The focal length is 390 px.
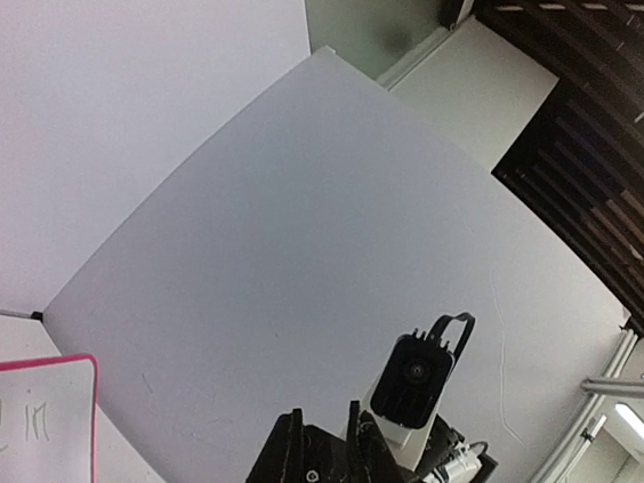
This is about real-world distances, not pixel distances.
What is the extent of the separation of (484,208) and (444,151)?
156 mm

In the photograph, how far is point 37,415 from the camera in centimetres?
25.1

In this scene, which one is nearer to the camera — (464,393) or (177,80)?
(177,80)

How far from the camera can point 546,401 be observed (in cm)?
68.5

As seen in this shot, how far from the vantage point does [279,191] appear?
818 mm

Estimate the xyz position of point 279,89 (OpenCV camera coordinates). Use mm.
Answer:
(-104, -364, 883)

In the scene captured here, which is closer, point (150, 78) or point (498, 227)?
point (150, 78)

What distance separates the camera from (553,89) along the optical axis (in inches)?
62.31

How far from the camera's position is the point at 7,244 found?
0.553 metres

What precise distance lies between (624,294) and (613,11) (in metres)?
1.941

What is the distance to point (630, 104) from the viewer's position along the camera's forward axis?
128.2 centimetres

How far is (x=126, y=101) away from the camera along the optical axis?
1.919 feet

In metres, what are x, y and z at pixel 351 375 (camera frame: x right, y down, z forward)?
(0.055, 0.258, 0.721)

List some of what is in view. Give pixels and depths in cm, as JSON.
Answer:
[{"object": "whiteboard", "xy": [42, 465], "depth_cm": 24.8}]

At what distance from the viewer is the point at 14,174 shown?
0.479 m

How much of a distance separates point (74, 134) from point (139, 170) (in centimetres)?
20.9

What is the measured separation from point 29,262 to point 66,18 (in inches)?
19.07

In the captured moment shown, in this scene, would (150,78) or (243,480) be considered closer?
(150,78)
